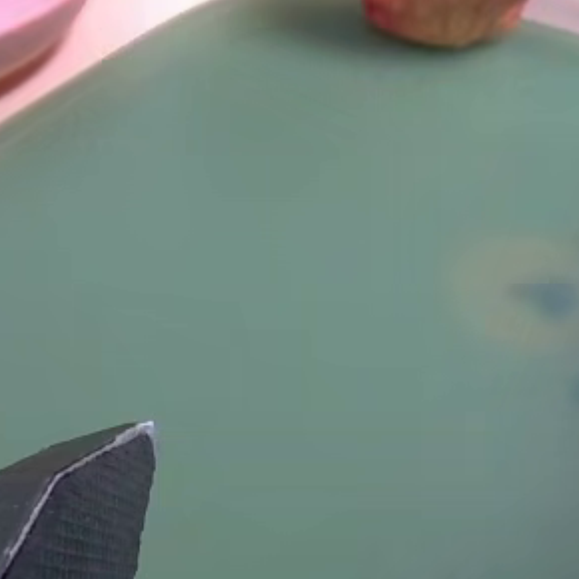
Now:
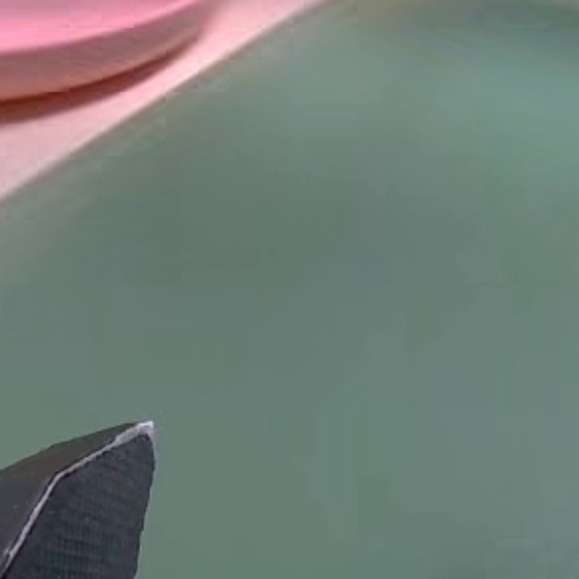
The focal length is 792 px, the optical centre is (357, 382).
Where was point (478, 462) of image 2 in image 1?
[349, 492]
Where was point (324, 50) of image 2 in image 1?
[188, 65]
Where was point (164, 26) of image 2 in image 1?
[16, 42]
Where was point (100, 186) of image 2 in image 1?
out of view
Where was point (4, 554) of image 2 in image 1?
on the gripper
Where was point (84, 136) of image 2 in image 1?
out of view
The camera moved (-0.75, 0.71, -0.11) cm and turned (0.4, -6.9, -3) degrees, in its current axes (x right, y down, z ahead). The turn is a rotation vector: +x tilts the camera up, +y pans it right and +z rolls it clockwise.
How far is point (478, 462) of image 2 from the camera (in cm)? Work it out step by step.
Same point in image 1: (349, 492)
Lens distortion: small
Corrected for the turn = (349, 492) rotated by (-0.4, 6.9, 3) degrees = (439, 500)
Disparity in x = 439 - 478 = -39 px
Pixels from centre = 439 - 357 = 82 px
Depth = (focal length × move right - pixels from centre × move ahead) / disparity = (792 × (-0.75) - 82 × (-0.11)) / (-39) = (-594 - (-9.02)) / (-39) = -584.98 / (-39) = 15.0 cm
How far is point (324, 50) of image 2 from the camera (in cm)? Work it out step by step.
Same point in image 1: (188, 65)
Lens distortion: small
Corrected for the turn = (188, 65) rotated by (-0.4, 6.9, 3) degrees = (302, 71)
Disparity in x = 302 - 324 = -22 px
Pixels from centre = 302 - 357 = -55 px
Depth = (focal length × move right - pixels from centre × move ahead) / disparity = (792 × (-0.75) - (-55) × (-0.11)) / (-22) = (-594 - 6.05) / (-22) = -600.05 / (-22) = 27.3 cm
